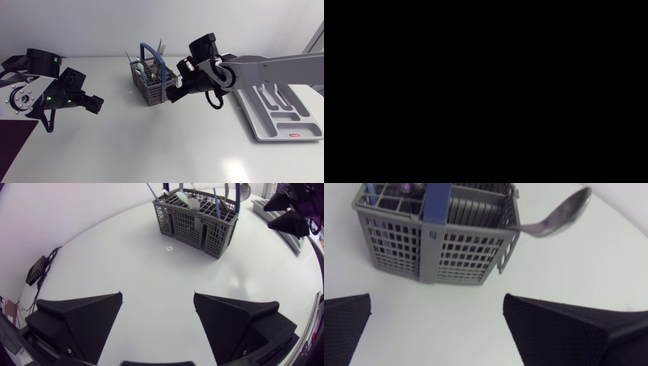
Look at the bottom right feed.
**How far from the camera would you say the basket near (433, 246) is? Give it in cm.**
19.1

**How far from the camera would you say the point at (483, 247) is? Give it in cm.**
20.2

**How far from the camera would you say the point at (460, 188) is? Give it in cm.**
20.9

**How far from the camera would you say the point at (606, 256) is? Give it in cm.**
39.1

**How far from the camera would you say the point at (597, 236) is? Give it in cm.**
41.2

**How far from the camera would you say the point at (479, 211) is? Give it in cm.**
22.9

